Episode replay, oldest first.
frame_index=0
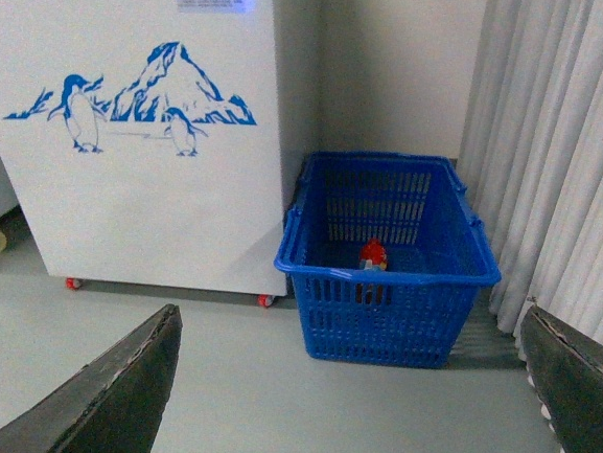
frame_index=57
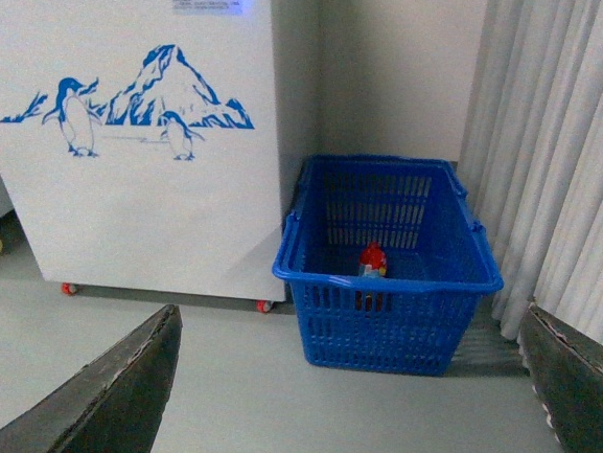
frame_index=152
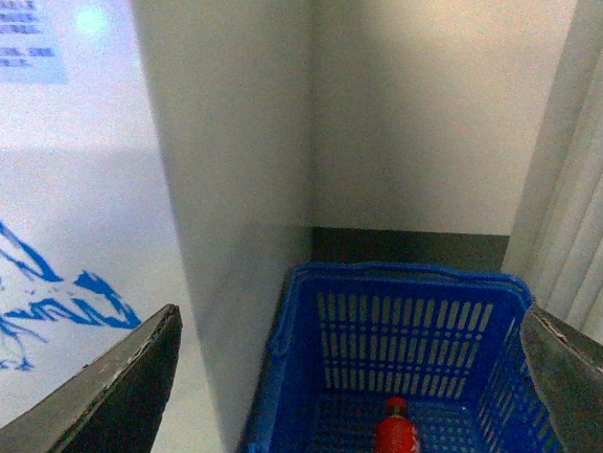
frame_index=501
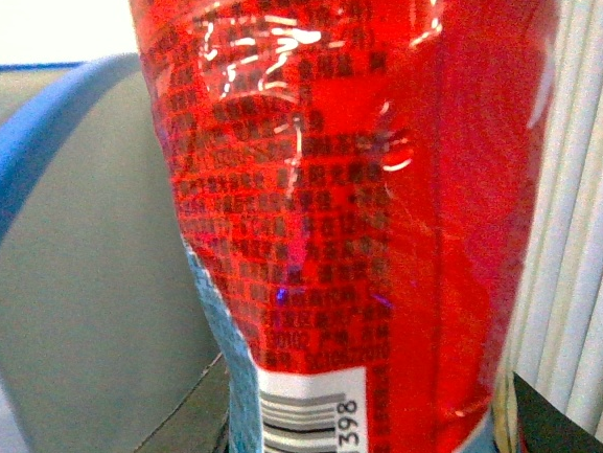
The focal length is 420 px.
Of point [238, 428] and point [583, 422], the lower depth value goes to point [238, 428].
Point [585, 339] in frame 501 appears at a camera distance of 16.9 in.
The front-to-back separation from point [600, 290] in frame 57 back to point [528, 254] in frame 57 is 7.7 in.
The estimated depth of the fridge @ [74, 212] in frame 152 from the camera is 8.9 in.
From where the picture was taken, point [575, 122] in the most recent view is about 16.3 in away.
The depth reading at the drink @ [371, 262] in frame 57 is 37.4 in.
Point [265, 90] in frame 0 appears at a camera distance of 25.2 in.
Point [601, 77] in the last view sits 15.0 in from the camera.
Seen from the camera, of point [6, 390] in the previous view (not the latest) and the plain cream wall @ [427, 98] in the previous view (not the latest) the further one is the plain cream wall @ [427, 98] in the previous view (not the latest).
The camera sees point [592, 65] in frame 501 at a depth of 15.3 in.
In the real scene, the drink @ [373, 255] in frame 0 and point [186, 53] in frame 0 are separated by 22.6 in, point to point.
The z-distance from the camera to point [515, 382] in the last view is 2.9 in.
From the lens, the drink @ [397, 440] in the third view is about 23.4 in away.
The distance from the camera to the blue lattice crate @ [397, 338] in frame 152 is 25.2 in.
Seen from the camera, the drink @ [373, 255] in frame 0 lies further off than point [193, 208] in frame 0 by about 7.4 in.
